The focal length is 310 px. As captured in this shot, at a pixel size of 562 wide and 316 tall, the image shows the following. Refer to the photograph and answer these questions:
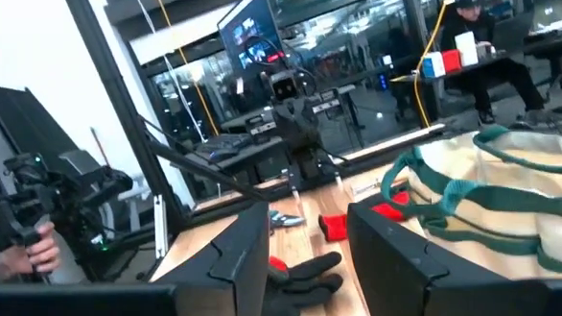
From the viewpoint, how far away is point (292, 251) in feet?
1.697

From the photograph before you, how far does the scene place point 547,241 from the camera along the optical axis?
0.195 meters

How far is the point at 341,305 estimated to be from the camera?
0.360 meters

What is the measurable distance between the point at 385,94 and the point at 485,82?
1019 mm

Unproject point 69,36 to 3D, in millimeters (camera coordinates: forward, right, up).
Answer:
(3143, -2147, 1225)

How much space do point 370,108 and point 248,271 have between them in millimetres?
3827

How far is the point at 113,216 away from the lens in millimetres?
2071

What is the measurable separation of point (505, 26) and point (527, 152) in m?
2.915

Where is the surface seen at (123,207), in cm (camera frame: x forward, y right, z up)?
(215.1, -109.8, -34.8)

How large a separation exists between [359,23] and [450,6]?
125.9cm

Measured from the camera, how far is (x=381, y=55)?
3.705 meters

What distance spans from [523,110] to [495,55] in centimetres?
110.4

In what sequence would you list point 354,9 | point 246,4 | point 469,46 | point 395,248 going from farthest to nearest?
point 354,9 → point 469,46 → point 246,4 → point 395,248

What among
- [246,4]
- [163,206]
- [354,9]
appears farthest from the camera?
[354,9]

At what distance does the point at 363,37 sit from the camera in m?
3.712

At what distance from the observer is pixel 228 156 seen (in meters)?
1.201

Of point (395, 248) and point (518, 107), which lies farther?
point (518, 107)

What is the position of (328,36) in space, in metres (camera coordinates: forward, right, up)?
(3.765, 0.576, 1.476)

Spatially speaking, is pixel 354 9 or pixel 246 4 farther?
pixel 354 9

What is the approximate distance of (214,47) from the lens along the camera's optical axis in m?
3.937

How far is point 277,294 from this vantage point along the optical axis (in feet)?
1.315

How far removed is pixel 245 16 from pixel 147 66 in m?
2.901

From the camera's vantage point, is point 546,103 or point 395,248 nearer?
point 395,248
